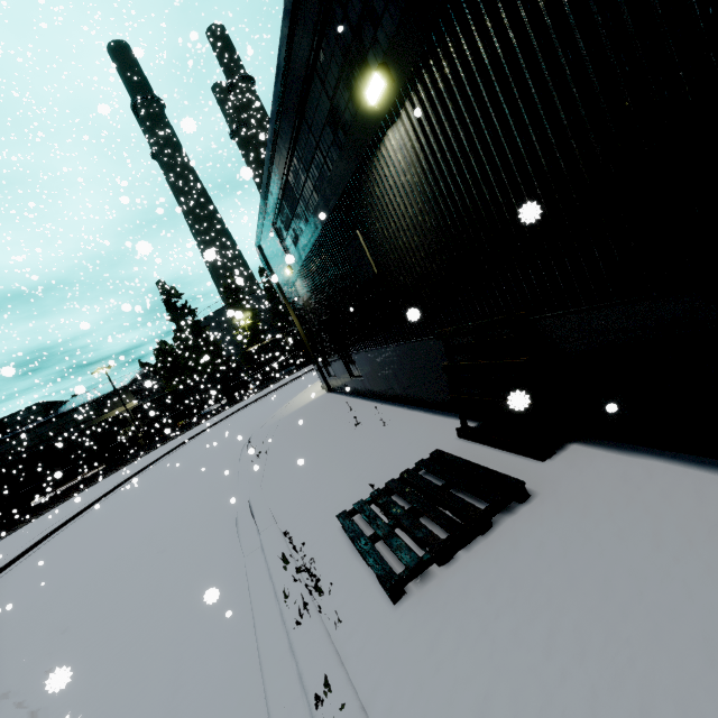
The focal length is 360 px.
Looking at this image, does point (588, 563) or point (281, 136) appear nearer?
point (588, 563)

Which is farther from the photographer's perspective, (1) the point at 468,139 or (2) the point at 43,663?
(2) the point at 43,663

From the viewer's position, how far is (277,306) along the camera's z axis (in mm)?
55000

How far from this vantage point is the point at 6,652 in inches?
285

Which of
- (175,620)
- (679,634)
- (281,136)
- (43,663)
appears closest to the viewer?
(679,634)

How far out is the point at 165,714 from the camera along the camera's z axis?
3.94 meters

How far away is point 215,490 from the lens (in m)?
11.4

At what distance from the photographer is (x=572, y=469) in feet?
14.0

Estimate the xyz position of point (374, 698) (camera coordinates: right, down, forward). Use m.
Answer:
(0.12, 2.65, 2.81)

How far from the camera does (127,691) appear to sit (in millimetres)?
4543

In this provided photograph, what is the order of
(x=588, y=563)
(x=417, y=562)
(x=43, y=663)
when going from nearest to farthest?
1. (x=588, y=563)
2. (x=417, y=562)
3. (x=43, y=663)

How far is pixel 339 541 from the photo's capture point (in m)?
5.05

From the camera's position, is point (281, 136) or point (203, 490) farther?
point (203, 490)

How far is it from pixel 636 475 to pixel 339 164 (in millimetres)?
6909

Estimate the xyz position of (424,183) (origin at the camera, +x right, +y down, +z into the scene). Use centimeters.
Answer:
(96, -256, 523)

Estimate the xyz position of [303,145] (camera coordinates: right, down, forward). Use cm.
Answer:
(-131, -503, 845)

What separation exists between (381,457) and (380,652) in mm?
4117

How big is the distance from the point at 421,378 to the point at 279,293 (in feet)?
35.1

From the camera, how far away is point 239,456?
14578 millimetres

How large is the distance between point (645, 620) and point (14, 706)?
27.5 feet

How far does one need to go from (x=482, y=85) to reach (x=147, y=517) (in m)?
14.4

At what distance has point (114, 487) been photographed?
68.3 ft

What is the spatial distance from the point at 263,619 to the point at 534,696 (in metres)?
3.38
